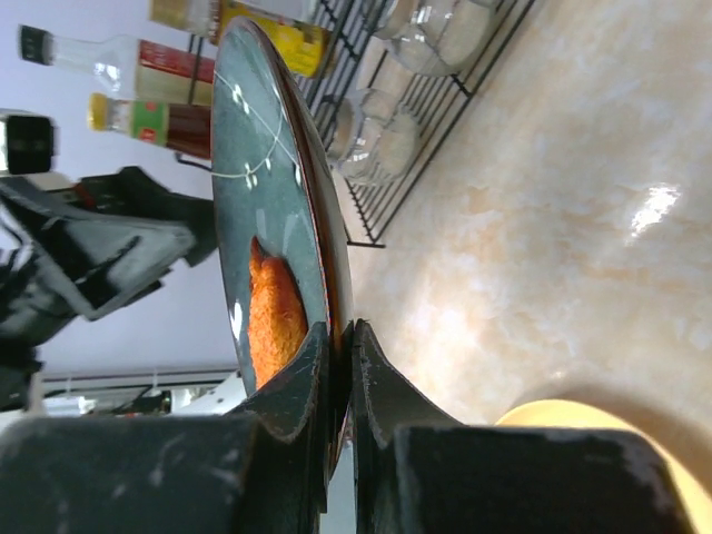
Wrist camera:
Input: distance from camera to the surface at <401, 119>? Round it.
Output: Roughly 0.47 m
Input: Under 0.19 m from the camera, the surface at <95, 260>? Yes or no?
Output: No
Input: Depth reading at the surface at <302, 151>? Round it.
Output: Roughly 0.12 m
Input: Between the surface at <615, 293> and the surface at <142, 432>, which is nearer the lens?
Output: The surface at <142, 432>
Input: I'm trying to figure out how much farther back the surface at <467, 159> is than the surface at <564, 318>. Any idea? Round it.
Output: Roughly 0.10 m
